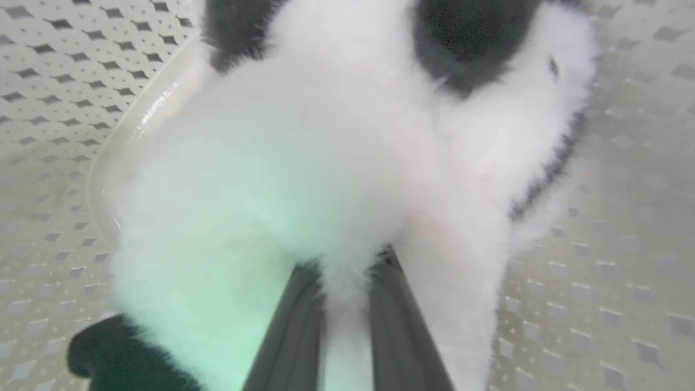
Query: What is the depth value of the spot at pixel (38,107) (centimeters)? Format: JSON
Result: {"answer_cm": 14.9}
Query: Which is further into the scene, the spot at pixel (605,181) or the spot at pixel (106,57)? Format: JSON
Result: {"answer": "spot at pixel (106,57)"}
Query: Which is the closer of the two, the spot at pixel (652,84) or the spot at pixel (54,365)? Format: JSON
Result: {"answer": "spot at pixel (652,84)"}
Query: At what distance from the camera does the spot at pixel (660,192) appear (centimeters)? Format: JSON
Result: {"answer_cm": 11.0}
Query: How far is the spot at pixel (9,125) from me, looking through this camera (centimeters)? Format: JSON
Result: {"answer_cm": 14.3}
